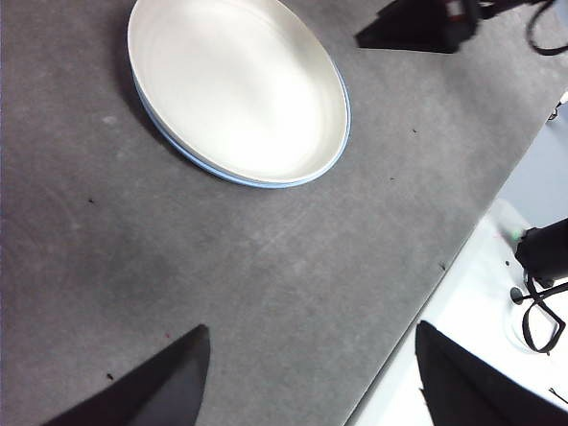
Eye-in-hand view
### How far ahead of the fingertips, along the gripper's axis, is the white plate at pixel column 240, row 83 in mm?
325

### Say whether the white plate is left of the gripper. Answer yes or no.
yes

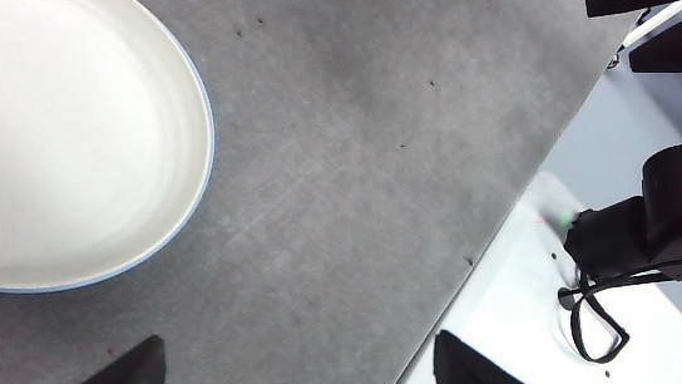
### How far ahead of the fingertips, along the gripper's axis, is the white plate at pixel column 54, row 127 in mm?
208

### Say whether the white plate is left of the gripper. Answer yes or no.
yes

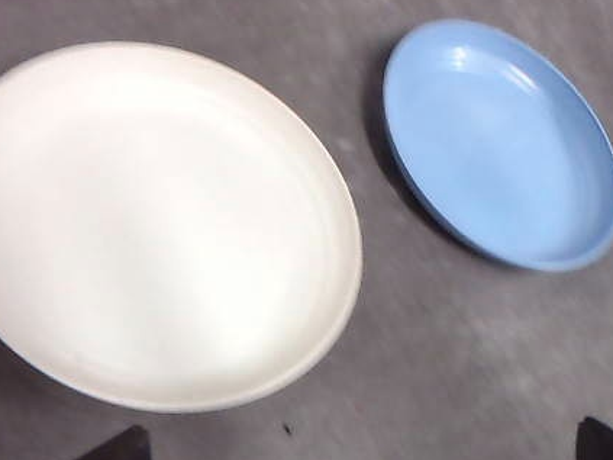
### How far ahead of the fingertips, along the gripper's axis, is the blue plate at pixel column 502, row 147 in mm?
396

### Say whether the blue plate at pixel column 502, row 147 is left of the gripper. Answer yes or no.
no

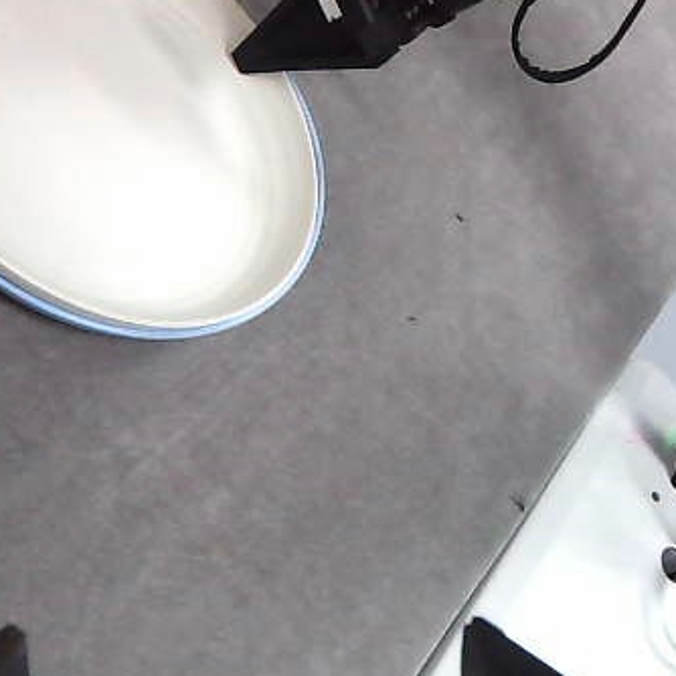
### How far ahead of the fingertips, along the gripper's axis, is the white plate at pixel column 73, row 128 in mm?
316

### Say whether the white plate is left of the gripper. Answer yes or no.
yes

